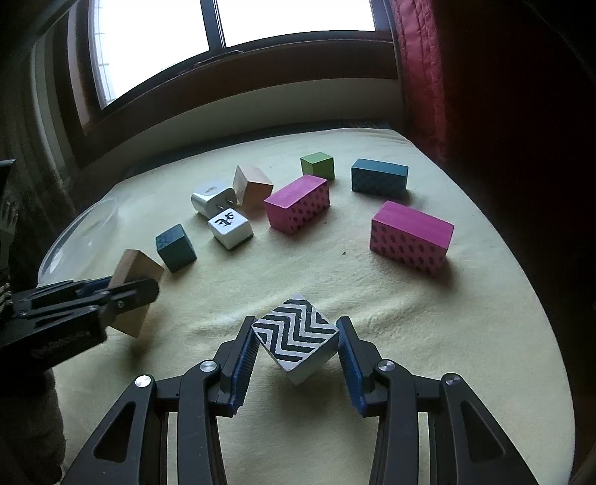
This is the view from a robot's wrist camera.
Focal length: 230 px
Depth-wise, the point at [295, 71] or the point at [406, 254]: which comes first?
the point at [406, 254]
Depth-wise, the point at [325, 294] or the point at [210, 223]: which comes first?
the point at [325, 294]
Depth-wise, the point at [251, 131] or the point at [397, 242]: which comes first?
the point at [397, 242]
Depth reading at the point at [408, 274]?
about 16.4 cm
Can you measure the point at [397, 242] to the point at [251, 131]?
about 48.0 cm
